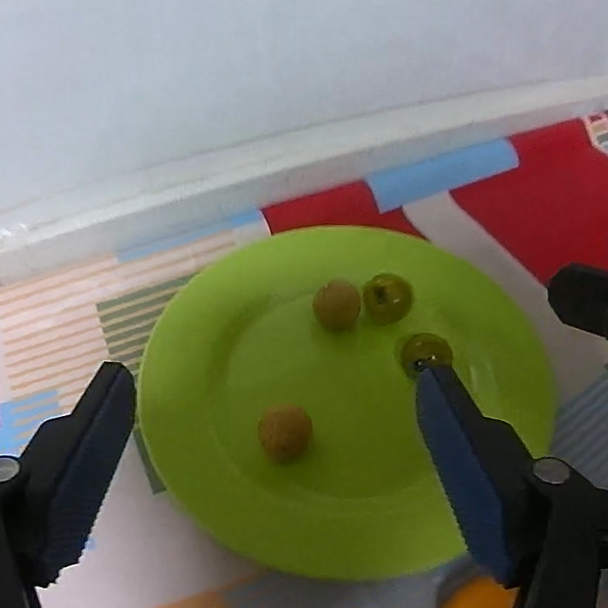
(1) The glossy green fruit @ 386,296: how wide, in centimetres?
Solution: 2.9 centimeters
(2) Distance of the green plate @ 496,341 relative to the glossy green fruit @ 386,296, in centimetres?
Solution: 6.9 centimeters
